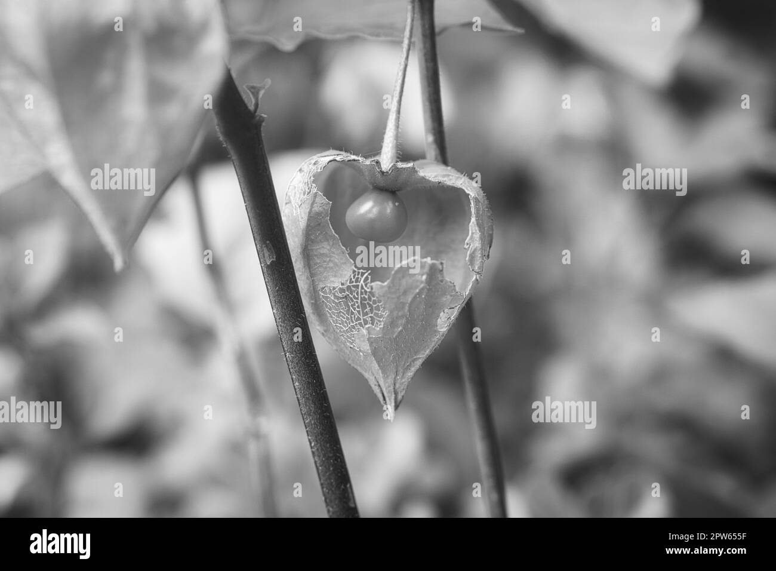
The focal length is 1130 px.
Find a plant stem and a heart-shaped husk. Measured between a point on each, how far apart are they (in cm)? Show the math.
Plant stem: pixel (285, 291), depth ~ 21.7 cm
Heart-shaped husk: pixel (375, 291), depth ~ 24.4 cm
Gap across the image ~ 1.7 cm
Depth gap = 24.4 - 21.7 = 2.7 cm
Straight-line distance = sqrt(gap across the image**2 + depth gap**2) = sqrt(1.7**2 + 2.7**2) = 3.2 cm
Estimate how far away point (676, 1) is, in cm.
33.1
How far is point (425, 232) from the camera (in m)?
0.279
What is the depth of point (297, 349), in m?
0.219
